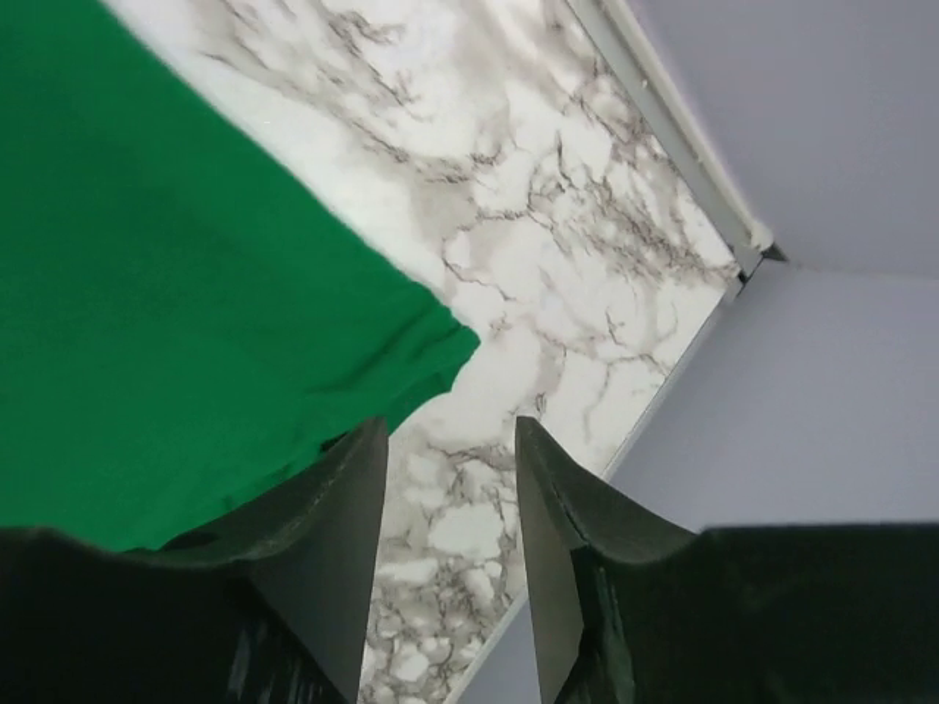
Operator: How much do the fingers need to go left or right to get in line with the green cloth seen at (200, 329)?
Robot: 0.12 meters left
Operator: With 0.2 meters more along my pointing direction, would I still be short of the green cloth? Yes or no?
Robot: no
